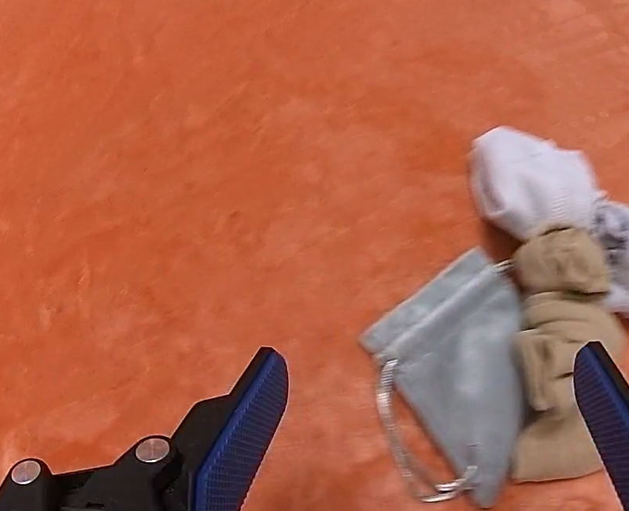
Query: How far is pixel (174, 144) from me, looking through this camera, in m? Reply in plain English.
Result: Pixel (174, 144) is at a depth of 0.241 metres.
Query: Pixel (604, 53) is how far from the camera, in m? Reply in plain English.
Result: Relative to the camera, pixel (604, 53) sits at a depth of 0.281 metres.
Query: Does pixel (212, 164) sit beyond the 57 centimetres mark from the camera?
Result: No.
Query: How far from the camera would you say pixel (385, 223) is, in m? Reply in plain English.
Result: In this image, the depth of pixel (385, 223) is roughly 0.225 metres.
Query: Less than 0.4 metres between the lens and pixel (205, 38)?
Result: Yes.
